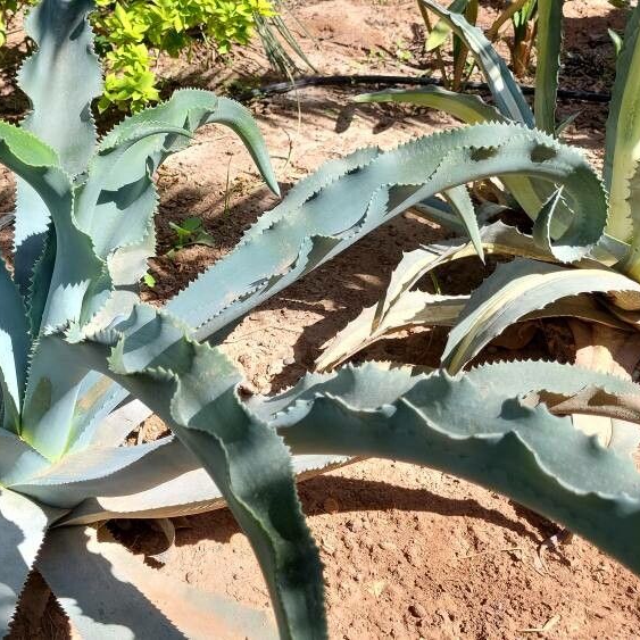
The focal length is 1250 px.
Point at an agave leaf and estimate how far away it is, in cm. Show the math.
Location: (372, 205)
Opposite edges: (167, 307), (563, 147)
Size in the image = √((563 - 167)² + (307 - 147)²) = 427 px
True size ≈ 59.5 cm
Distance from the camera = focal length · true size / size in the image = 1250 · 59.5 / 427 = 174.2 cm
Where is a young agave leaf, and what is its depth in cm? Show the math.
Location: (528, 298)
Opposite edges: (453, 327), (623, 275)
Size in the image = √((623 - 453)² + (327 - 275)²) = 178 px
True size ≈ 30.3 cm
Distance from the camera = focal length · true size / size in the image = 1250 · 30.3 / 178 = 212.8 cm
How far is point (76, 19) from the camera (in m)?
1.91
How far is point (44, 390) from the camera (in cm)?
176.1
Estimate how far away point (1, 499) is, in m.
1.82
